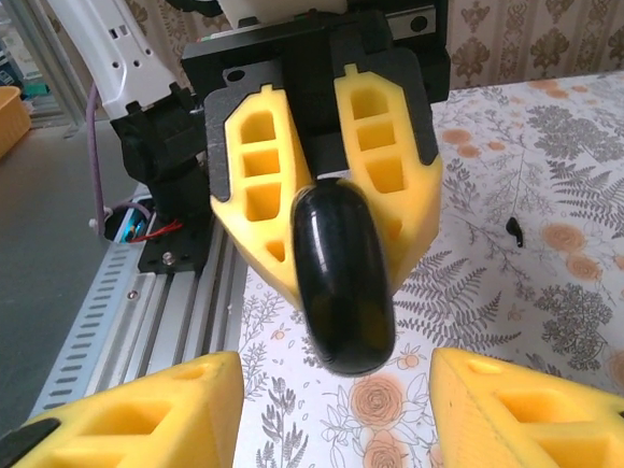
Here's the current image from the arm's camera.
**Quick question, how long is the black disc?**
46 mm

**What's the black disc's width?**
20 mm

